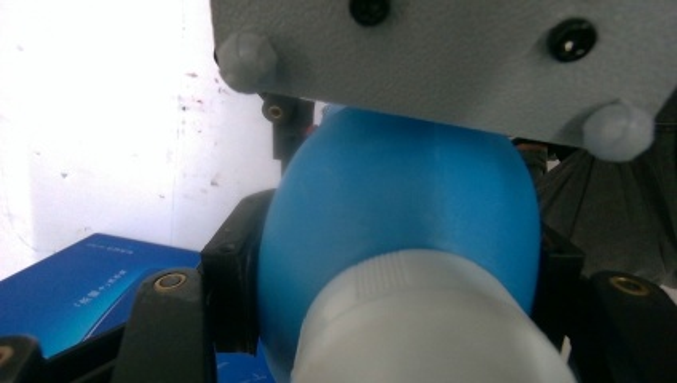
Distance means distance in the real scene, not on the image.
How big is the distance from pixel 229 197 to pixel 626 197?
46.3cm

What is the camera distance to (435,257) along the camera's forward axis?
0.060 m

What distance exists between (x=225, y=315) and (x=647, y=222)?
1.659ft

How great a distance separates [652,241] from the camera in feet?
1.324

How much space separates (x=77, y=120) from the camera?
0.334 meters

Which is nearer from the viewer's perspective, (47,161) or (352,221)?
(352,221)

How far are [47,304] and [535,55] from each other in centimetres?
33.8

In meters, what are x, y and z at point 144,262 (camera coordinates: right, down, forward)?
(-0.187, 0.068, 0.331)

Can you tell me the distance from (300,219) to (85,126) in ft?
1.193

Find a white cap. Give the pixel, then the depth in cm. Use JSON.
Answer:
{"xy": [422, 326], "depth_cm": 4.6}

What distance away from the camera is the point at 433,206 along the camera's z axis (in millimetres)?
64

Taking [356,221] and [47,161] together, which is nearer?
[356,221]

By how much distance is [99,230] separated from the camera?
36.9 cm

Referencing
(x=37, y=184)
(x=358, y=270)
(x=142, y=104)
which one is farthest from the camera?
(x=37, y=184)

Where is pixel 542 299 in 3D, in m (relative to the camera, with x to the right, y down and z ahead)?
(0.045, 0.024, 0.076)

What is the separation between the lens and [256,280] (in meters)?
0.080

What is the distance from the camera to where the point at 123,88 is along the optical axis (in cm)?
32.3

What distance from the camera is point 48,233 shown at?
373 millimetres

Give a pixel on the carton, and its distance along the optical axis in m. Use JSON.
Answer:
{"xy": [72, 288], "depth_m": 0.279}
